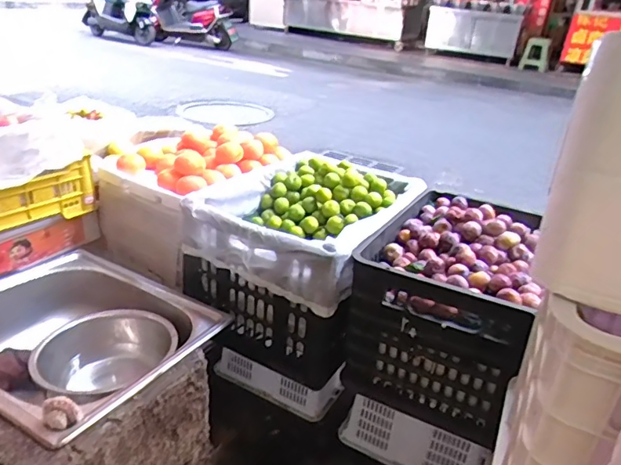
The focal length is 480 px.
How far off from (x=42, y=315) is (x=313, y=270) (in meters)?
0.63

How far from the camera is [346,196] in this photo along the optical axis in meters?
1.18

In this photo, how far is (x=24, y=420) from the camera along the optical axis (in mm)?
641

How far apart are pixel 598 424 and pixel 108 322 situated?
2.702ft

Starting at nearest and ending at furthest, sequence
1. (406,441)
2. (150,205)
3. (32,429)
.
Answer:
(32,429), (406,441), (150,205)

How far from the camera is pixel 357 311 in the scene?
855mm

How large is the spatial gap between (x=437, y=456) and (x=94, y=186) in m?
0.97

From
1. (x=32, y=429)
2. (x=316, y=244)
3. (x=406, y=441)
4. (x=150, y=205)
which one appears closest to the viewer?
(x=32, y=429)

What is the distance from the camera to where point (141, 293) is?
1006mm

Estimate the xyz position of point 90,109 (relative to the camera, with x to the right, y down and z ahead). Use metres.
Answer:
(-0.791, -0.441, 1.735)

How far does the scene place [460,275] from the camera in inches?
33.87

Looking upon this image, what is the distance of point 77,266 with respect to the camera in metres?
1.04

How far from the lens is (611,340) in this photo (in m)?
0.33

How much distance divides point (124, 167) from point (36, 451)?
684 millimetres

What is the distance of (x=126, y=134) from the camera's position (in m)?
1.67

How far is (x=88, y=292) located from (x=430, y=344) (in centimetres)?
72.1

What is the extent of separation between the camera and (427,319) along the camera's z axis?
801mm

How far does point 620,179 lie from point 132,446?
678 millimetres

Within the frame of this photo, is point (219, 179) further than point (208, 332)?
Yes

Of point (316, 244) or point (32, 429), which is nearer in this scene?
point (32, 429)

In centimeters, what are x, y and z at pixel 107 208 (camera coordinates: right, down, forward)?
(-49.5, -5.8, 118.0)

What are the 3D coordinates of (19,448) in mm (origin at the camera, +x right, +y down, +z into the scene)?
(-368, 274, 611)

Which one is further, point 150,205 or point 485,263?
point 150,205
